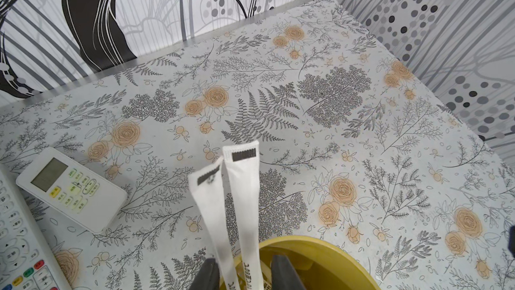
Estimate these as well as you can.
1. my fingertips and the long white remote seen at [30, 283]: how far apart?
0.268 metres
